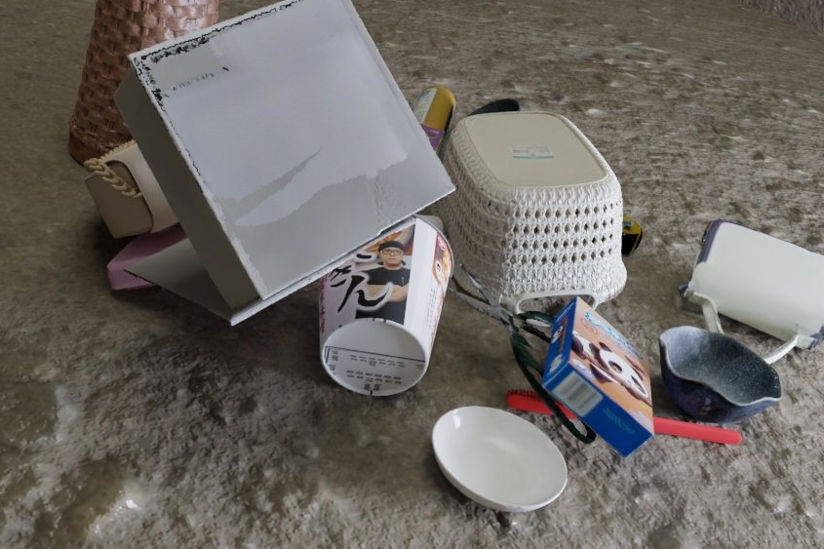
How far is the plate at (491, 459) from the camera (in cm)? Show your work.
Opposite edges: (433, 427), (562, 492)
True span across the line of sight: about 10.9 cm
Span in the image = sqrt((562 - 433)^2 + (492 - 427)^2) = 144 px
Focal length: about 890 px
Distance = focal length * true span / span in the image = 890 * 10.9 / 144 = 67.4 cm
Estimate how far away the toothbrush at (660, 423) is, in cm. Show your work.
Opposite edges: (507, 397), (742, 438)
True span across the line of sight: about 20.6 cm
Span in the image = sqrt((742 - 507)^2 + (438 - 397)^2) = 239 px
Distance = focal length * true span / span in the image = 890 * 20.6 / 239 = 76.7 cm
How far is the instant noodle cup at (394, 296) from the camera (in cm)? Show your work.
Opposite edges: (420, 216), (375, 396)
True span across the line of sight: about 15.6 cm
Span in the image = sqrt((420 - 375)^2 + (396 - 216)^2) = 186 px
Distance = focal length * true span / span in the image = 890 * 15.6 / 186 = 74.6 cm
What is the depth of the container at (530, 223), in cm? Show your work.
Opposite edges: (519, 111), (519, 311)
True span across the line of sight: about 21.4 cm
Span in the image = 311 - 111 = 200 px
Distance = focal length * true span / span in the image = 890 * 21.4 / 200 = 95.2 cm
